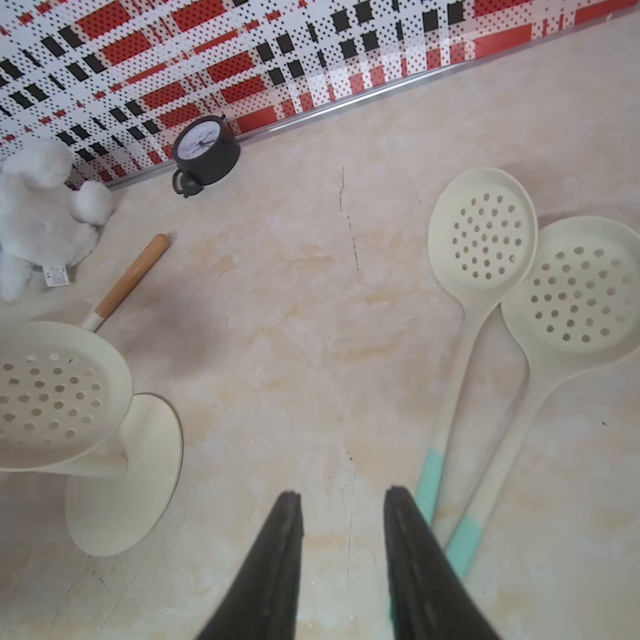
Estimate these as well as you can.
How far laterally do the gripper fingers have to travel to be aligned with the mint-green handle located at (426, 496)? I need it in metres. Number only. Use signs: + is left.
-0.063
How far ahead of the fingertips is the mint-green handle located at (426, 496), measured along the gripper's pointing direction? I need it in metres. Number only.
0.120
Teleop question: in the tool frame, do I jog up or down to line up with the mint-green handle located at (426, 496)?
down
